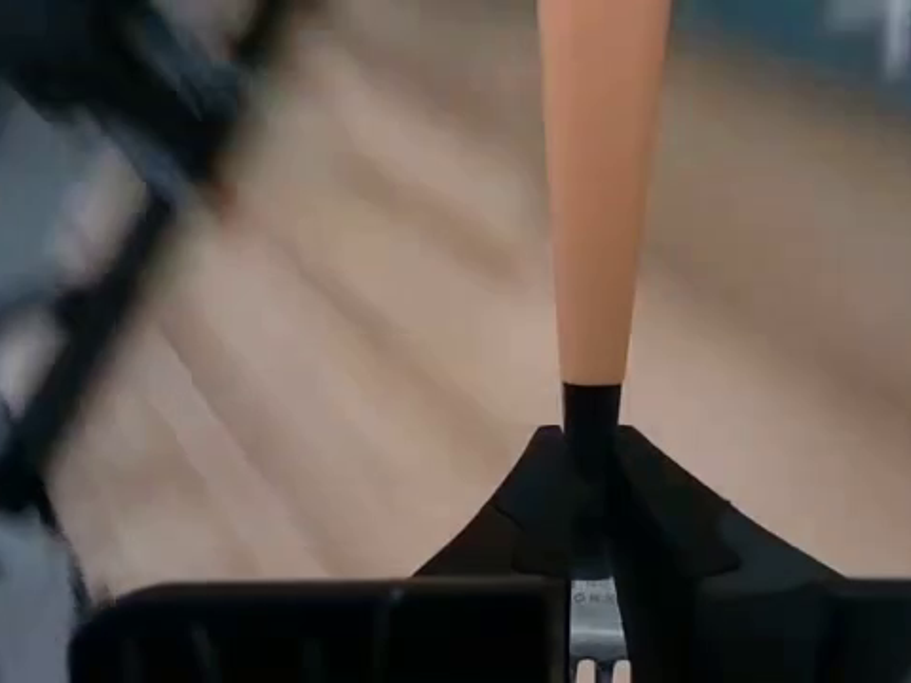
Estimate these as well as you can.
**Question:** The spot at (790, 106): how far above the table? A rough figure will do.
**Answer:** 0 centimeters

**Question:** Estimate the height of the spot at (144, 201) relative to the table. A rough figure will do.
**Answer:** 2 centimeters

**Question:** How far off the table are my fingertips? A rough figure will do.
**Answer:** 18 centimeters

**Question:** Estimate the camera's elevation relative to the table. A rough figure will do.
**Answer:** 28 centimeters

